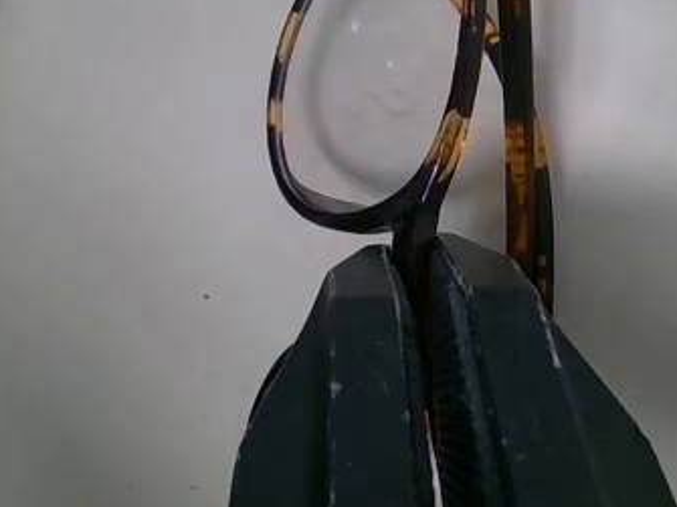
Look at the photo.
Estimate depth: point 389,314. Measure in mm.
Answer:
approx. 76 mm
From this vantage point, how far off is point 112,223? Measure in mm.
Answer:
approx. 154 mm
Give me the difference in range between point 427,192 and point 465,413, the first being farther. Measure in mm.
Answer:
approx. 33 mm
